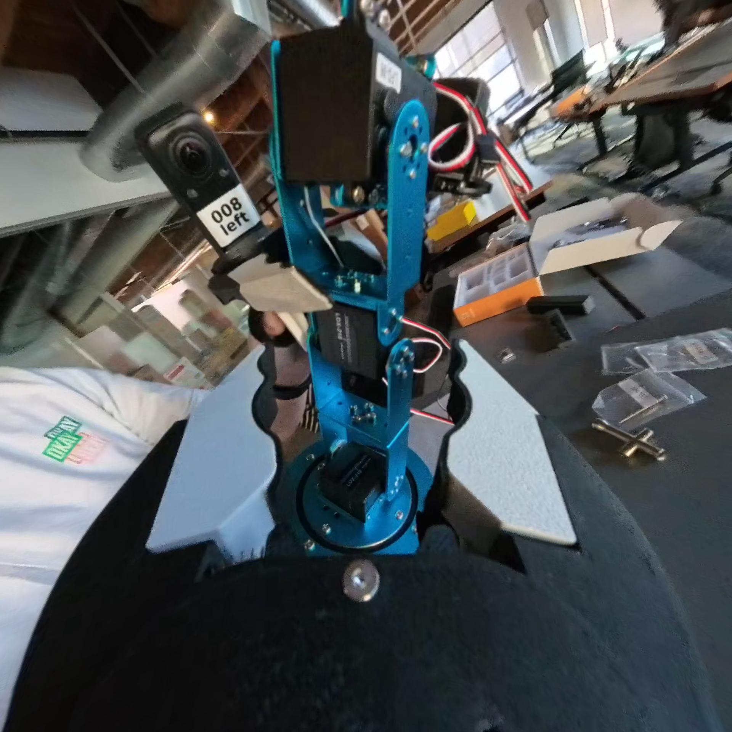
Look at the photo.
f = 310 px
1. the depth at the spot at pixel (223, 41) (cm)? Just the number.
191.6
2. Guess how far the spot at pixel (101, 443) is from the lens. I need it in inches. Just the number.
15.2
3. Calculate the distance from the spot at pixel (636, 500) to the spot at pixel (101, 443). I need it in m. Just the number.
0.542
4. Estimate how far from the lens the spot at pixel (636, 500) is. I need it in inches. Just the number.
7.9
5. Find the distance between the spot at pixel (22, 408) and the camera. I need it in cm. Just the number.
35.7
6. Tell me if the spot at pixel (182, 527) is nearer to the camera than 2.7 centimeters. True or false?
false
